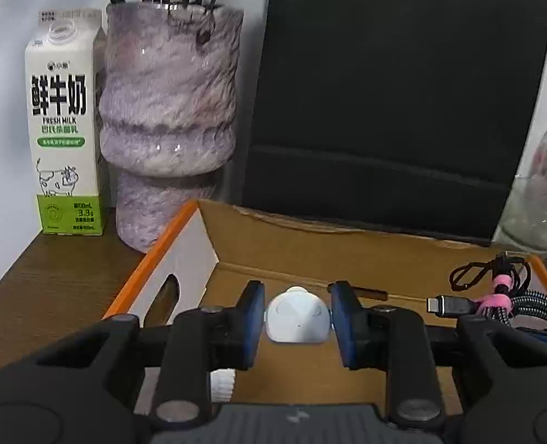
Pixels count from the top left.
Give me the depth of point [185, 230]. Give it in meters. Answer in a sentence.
The camera sees point [185, 230] at a depth of 0.340 metres.
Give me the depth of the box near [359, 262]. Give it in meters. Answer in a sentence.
The camera sees the box near [359, 262] at a depth of 0.373 metres.
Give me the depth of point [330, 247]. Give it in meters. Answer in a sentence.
The camera sees point [330, 247] at a depth of 0.370 metres.
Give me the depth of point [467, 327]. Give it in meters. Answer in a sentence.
The camera sees point [467, 327] at a depth of 0.090 metres.
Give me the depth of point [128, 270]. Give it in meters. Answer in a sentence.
The camera sees point [128, 270] at a depth of 0.381 metres.
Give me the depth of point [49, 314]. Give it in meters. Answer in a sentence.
The camera sees point [49, 314] at a depth of 0.310 metres.
